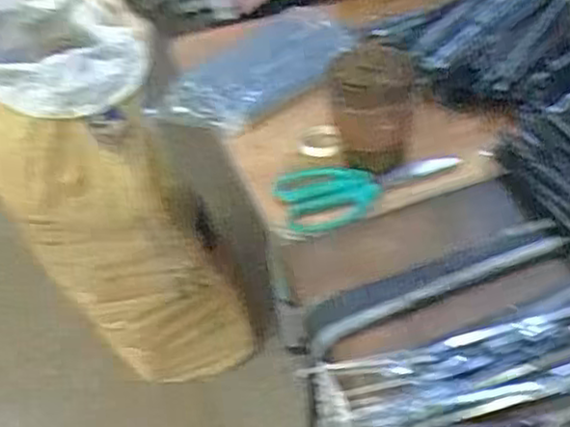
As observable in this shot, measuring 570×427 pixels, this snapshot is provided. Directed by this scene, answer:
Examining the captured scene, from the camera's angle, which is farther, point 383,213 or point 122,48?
point 122,48

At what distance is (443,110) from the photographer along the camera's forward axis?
759 millimetres

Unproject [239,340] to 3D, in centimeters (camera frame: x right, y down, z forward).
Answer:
(-7.8, 23.4, 129.7)

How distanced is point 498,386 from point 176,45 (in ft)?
2.14

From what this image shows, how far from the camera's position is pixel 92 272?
3.638 feet

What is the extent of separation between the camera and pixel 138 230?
3.479ft

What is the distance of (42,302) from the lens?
1423 millimetres

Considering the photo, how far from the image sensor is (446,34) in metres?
0.82

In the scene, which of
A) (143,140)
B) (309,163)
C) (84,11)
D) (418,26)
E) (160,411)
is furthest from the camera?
(160,411)

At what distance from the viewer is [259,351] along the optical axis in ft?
4.27

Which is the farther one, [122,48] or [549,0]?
[122,48]

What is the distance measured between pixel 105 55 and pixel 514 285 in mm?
619

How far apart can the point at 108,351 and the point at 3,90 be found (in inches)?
23.10

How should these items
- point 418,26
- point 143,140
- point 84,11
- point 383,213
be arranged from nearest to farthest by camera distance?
point 383,213, point 418,26, point 143,140, point 84,11

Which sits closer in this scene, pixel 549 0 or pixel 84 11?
pixel 549 0

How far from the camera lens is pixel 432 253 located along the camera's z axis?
1.955ft

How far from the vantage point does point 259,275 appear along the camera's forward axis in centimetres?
127.8

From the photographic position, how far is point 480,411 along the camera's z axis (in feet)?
1.51

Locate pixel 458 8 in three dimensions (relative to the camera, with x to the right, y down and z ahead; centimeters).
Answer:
(21.6, -25.4, 85.2)

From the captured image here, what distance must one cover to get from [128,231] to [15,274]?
19.88 inches

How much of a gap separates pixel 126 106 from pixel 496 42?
0.46 meters

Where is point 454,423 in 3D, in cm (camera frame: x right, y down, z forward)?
(11.5, 14.3, 45.6)

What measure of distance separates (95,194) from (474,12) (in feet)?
1.83
